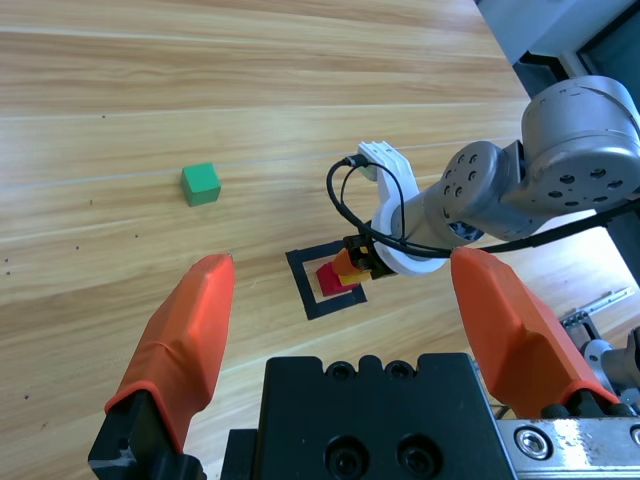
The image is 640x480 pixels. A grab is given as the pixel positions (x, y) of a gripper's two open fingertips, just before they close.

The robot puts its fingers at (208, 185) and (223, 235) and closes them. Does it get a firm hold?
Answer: No

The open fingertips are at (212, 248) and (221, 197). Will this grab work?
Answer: No

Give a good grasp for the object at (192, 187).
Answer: [[174, 199], [225, 186]]

